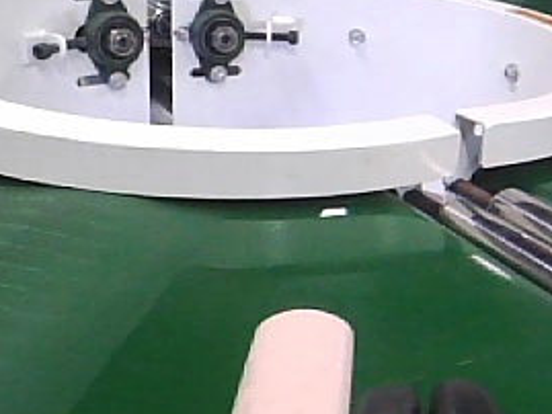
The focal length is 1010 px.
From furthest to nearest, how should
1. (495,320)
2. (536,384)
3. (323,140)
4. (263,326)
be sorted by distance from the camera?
(323,140) → (495,320) → (536,384) → (263,326)

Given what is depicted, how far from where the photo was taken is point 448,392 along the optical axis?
0.11 metres

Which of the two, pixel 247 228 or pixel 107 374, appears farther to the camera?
pixel 247 228

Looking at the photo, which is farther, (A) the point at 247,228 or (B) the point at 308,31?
(B) the point at 308,31

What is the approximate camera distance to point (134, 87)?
1.11 metres

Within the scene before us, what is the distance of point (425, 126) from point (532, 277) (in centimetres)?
15.0

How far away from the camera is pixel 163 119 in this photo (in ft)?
3.77

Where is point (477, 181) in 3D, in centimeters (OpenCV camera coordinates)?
(14.0, -1.8, 69.7)

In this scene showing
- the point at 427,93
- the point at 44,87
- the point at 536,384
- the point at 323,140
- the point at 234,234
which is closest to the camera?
the point at 536,384

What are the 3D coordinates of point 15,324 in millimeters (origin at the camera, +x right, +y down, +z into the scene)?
(-119, 55, 496)

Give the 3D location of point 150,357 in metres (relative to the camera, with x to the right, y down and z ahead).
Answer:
(-0.055, 0.068, 0.469)

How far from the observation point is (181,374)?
457mm

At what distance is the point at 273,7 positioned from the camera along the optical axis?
114.4cm

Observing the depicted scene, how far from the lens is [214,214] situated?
61.4 centimetres

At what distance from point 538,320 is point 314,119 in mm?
679

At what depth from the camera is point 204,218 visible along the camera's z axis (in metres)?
0.61

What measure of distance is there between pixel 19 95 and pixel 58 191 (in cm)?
40.0

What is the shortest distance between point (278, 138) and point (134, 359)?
0.21 m

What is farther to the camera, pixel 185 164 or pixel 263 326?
pixel 185 164

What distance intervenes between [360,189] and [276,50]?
541mm

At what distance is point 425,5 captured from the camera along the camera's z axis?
1.11m

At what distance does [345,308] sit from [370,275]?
0.137 ft

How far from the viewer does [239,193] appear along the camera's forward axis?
624mm
